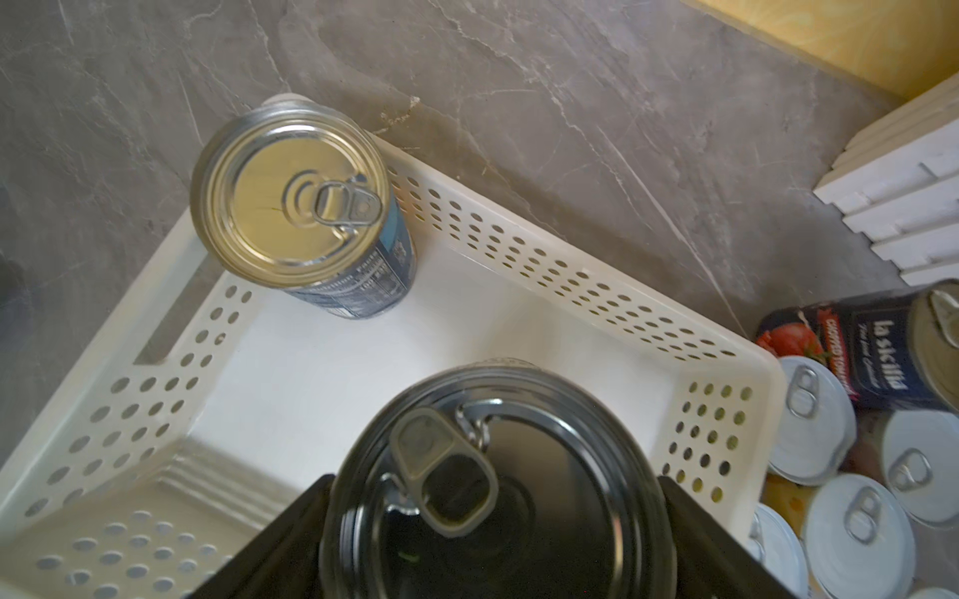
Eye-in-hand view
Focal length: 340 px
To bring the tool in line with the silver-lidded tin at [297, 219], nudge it left.
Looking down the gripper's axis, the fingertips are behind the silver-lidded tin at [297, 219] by 9.3 centimeters.
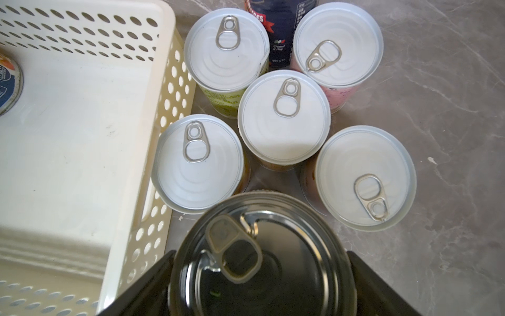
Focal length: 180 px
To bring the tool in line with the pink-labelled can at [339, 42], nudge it right.
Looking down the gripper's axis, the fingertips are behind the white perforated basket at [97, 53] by 17.4 centimeters.
